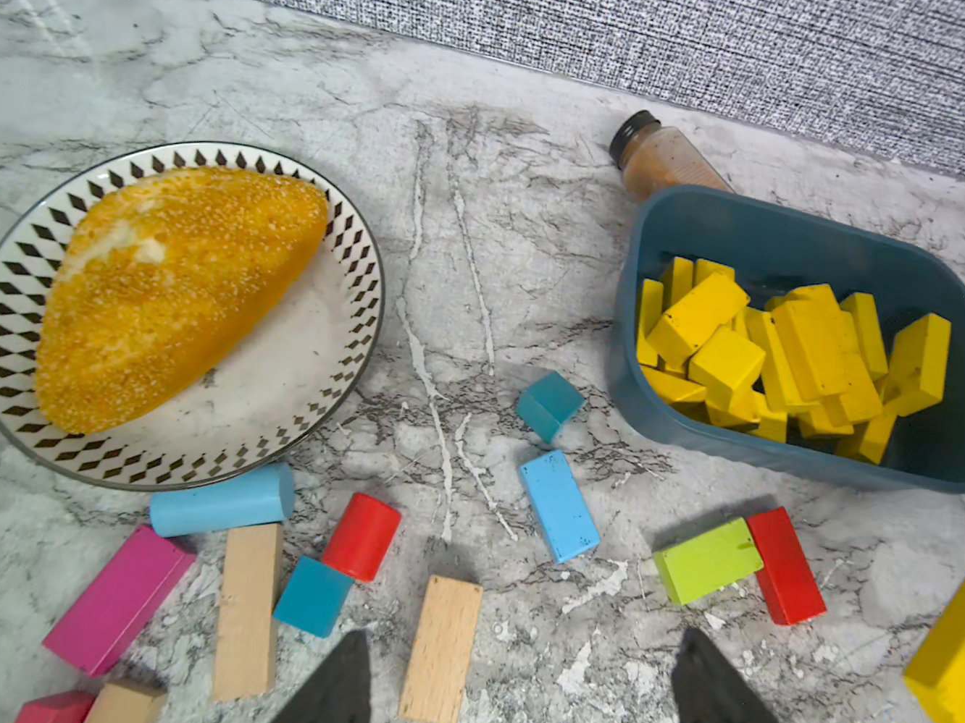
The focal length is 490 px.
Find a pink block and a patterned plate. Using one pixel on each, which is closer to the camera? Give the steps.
Pink block: at (97, 629), depth ≈ 22.7 cm
Patterned plate: at (276, 388), depth ≈ 28.5 cm
Compare the depths: 22.7 < 28.5
Closer: pink block
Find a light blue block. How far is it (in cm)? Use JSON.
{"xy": [561, 508], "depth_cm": 28.1}
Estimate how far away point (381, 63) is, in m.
0.394
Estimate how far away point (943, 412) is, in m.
0.310
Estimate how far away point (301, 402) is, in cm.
27.8
